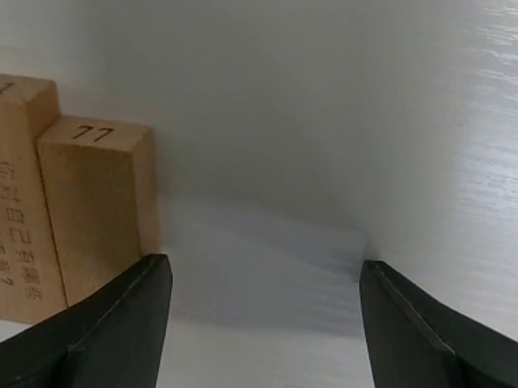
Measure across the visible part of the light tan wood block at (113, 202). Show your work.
Actual size ≈ 2.7 cm
Edges: (50, 213), (155, 195)
Size in pixels = √((155 - 50)² + (213 - 195)²) = 107 px
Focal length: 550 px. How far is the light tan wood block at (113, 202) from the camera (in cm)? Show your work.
Depth = focal length · actual size / size in pixels = 550 · 2.7 / 107 = 13.9 cm
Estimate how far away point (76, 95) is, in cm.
13.5
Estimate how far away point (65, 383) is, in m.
0.07
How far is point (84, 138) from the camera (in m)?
0.13
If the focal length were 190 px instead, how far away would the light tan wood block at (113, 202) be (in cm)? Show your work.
Depth = focal length · actual size / size in pixels = 190 · 2.7 / 107 = 4.8 cm
